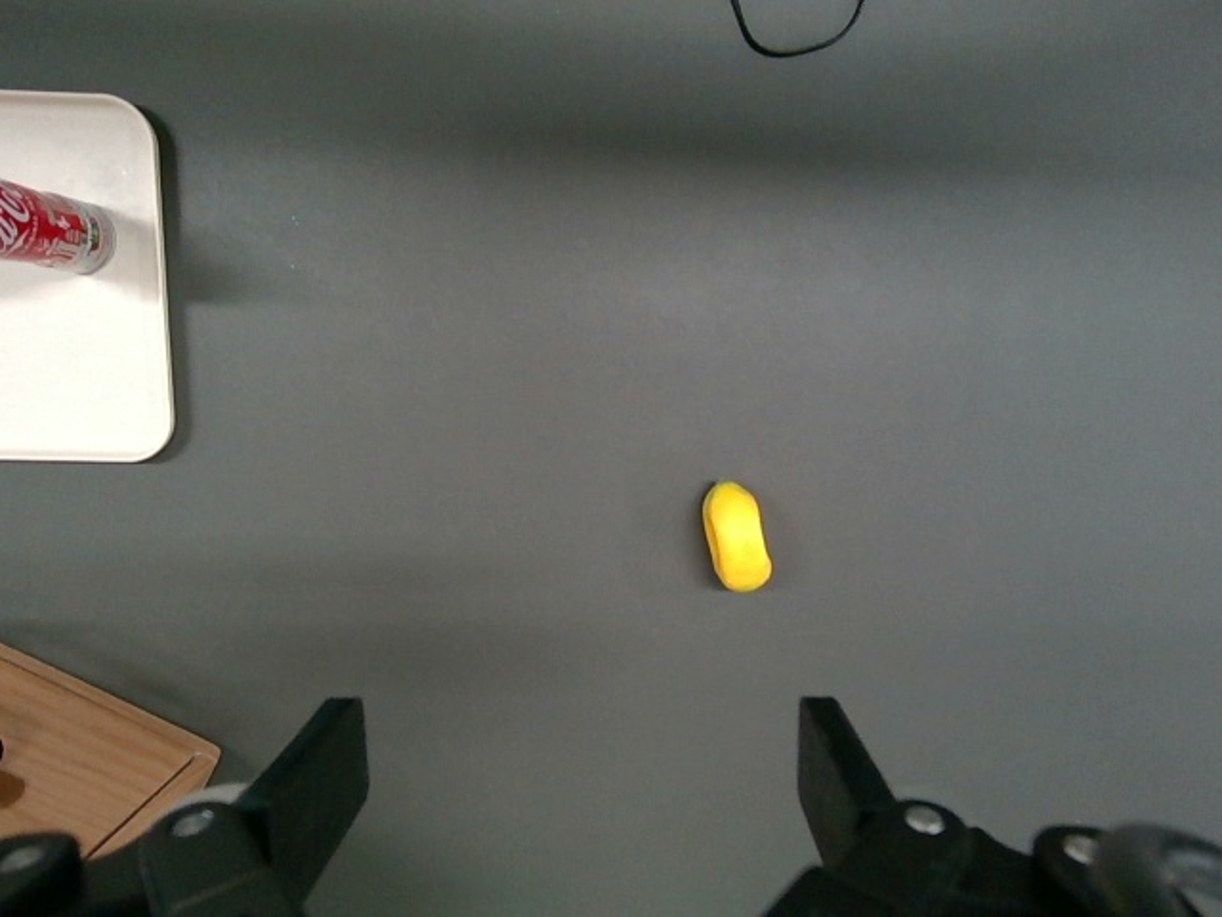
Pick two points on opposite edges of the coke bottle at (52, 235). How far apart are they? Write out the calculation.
True size: about 5.0 cm
Opposite edges: (46, 266), (61, 197)
Apparent size = sqrt((61 - 46)^2 + (266 - 197)^2) = 71 px
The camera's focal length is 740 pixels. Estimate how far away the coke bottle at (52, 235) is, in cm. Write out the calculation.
Distance = focal length * true size / apparent size = 740 * 5.0 / 71 = 52.1 cm
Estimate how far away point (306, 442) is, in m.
0.574
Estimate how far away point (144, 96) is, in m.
0.535
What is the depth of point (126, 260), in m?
0.549
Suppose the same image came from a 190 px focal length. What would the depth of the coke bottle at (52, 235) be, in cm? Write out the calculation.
Distance = focal length * true size / apparent size = 190 * 5.0 / 71 = 13.4 cm
